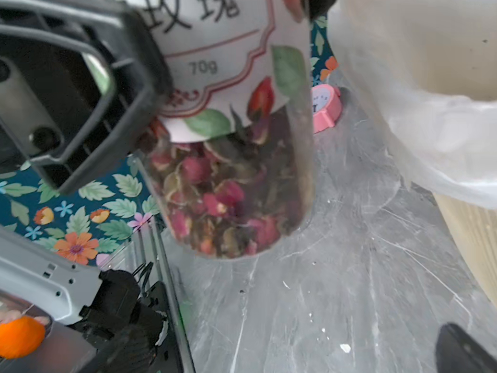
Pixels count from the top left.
The fingertips would come level with the moldy dried flower tea near (x=224, y=198) after a forward move of twenty-two millimetres.
Along its own axes, the gripper should go toward the moldy dried flower tea near (x=224, y=198) by nineteen millimetres to the left and thirty-three millimetres up.
